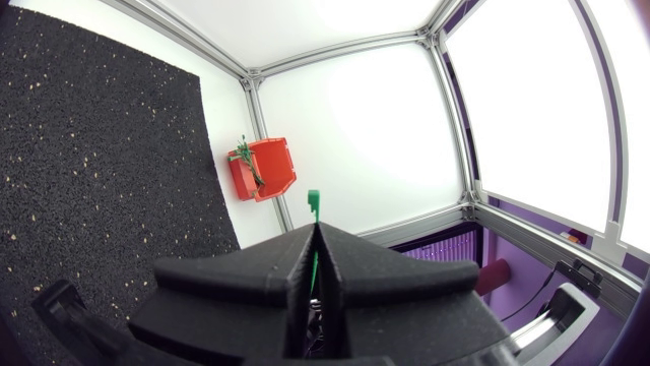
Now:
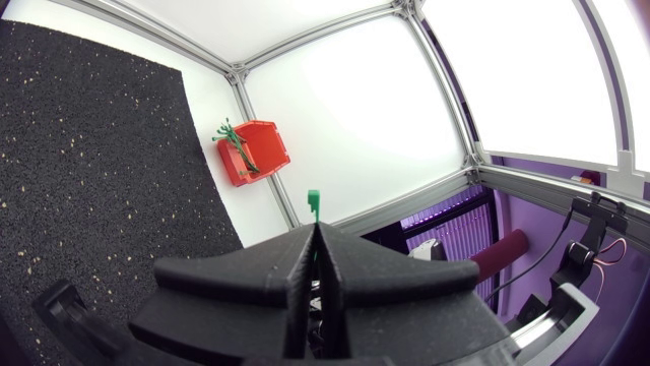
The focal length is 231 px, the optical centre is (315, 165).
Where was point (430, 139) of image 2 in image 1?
[433, 172]
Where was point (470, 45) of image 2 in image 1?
[489, 89]
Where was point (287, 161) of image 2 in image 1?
[294, 178]
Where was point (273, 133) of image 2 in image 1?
[283, 149]
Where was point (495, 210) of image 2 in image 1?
[481, 239]
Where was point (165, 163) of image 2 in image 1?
[179, 180]
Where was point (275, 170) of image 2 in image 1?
[283, 190]
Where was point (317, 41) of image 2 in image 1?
[337, 58]
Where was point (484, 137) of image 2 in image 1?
[485, 177]
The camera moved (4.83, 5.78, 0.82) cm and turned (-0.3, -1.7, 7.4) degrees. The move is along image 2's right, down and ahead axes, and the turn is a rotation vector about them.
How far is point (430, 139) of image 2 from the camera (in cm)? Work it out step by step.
Same point in image 1: (433, 172)
Lens distortion: too large to triangulate
Estimated depth ≈ 79.3 cm
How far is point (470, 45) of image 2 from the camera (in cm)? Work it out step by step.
Same point in image 1: (489, 89)
Lens distortion: too large to triangulate
Estimated depth ≈ 51.5 cm
